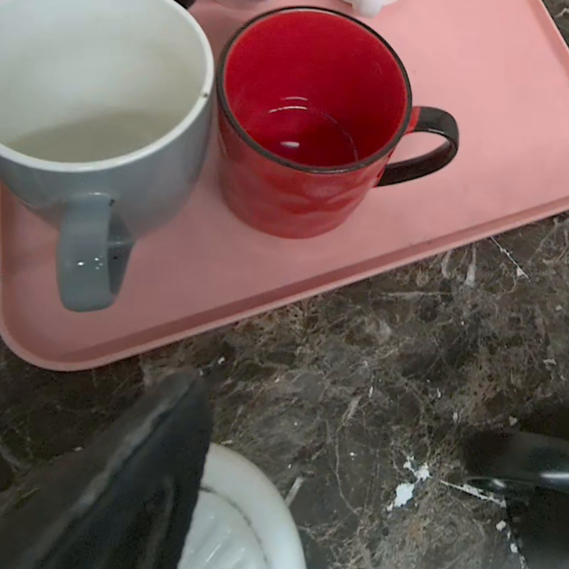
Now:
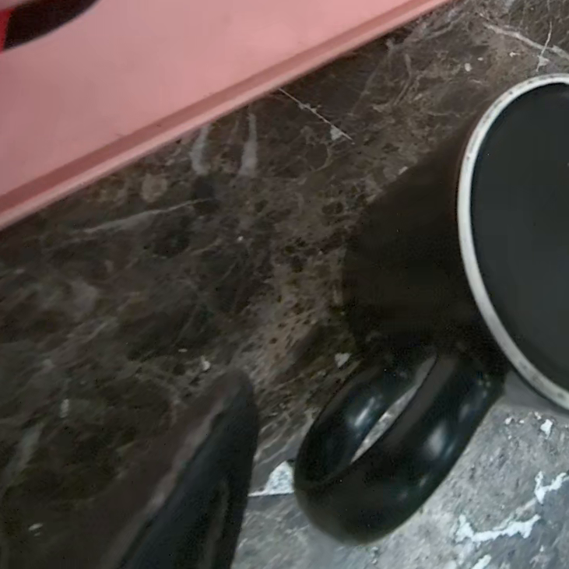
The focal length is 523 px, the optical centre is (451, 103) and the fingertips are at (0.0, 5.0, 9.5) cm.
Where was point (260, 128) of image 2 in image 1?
[478, 257]
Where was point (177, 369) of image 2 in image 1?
[424, 391]
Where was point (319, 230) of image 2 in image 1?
[505, 331]
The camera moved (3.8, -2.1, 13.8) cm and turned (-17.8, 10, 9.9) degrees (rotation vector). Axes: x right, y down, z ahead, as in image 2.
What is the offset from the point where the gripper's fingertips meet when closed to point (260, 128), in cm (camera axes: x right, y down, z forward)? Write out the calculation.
Match in image 1: (478, 257)
Lens distortion: small
With the camera's turn undone = (478, 257) rotated by (17.8, -10, -9.9) degrees = (398, 92)
Parallax in x = 398 - 260 = 138 px
Pixels from centre = 398 - 451 = -53 px
Depth = (focal length × move right - pixels from centre × move ahead) / parallax = (523 × 3.8 - (-53) × 13.8) / 138 = (1987.4 - (-731.4)) / 138 = 2718.8 / 138 = 19.7 cm
Right of the camera = (x - centre x) × depth / focal length = (260 - 451) × 19.7 / 523 = -7.2 cm
Down from the camera = (y - centre y) × depth / focal length = (128 - 103) × 19.7 / 523 = 0.9 cm
From the fingertips = (right, down, depth) - fingertips = (-7.2, 0.9, 19.7) - (0.0, 5.0, 9.5) = (-7.2, -4.1, 10.2) cm
Would closing now pinch that exact spot? no
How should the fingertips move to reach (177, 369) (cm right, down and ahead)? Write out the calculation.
Match in image 1: (424, 391)
Lens distortion: small
With the camera's turn undone = (424, 391) rotated by (17.8, -10, -9.9) degrees = (371, 216)
Parallax in x = 371 - 177 = 194 px
Pixels from centre = 371 - 451 = -80 px
Depth = (focal length × move right - pixels from centre × move ahead) / parallax = (523 × 3.8 - (-80) × 13.8) / 194 = (1987.4 - (-1104)) / 194 = 3091.4 / 194 = 15.9 cm
Right of the camera ≈ -8.3 cm
Down from the camera ≈ 7.6 cm
From the fingertips = (right, down, depth) - fingertips = (-8.3, 7.6, 15.9) - (0.0, 5.0, 9.5) = (-8.3, 2.6, 6.4) cm
Would closing now pinch that exact spot? no
